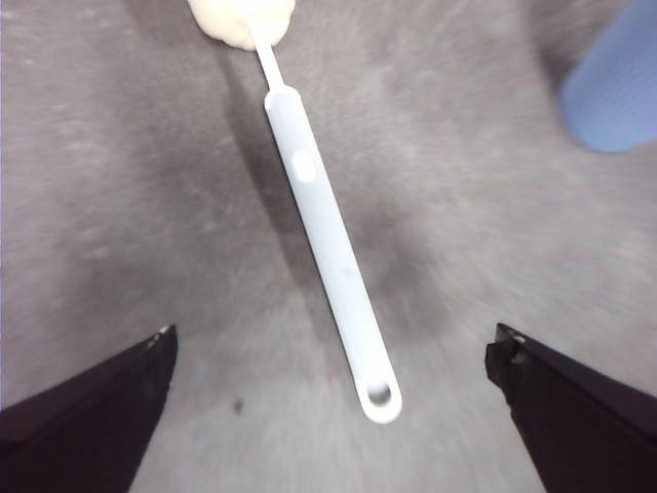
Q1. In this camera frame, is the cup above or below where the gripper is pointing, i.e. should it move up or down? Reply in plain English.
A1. To line up on the cup, the camera view shows the gripper should go up.

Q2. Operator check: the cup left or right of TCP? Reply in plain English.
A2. The side of the gripper that the cup is on is the right.

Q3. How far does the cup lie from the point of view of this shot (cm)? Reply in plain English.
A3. The cup is at a depth of 23.7 cm.

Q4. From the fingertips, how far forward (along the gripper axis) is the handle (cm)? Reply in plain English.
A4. The gripper's remaining advance to be level with the handle is 9.6 cm.

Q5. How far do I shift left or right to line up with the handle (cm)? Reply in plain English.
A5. The arm's lateral step to align the jaws with the handle is 0.4 cm left.

